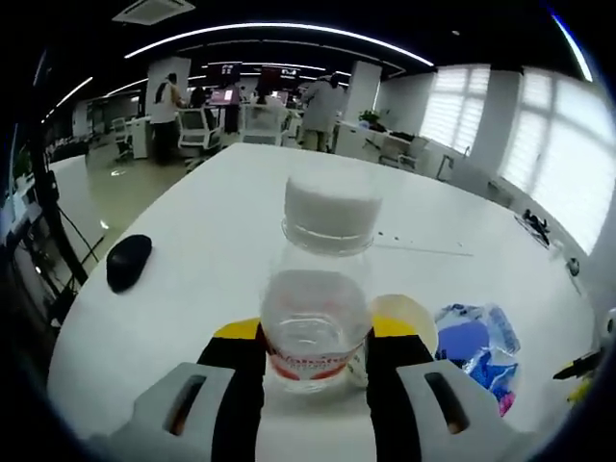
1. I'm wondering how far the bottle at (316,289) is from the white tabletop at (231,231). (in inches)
about 11 inches
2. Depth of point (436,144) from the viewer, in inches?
about 125 inches
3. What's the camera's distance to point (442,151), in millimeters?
about 3017 millimeters
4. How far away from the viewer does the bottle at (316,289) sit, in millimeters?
about 73 millimeters
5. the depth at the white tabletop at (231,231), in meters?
about 0.31 meters
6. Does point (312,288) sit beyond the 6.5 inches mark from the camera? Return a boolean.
false
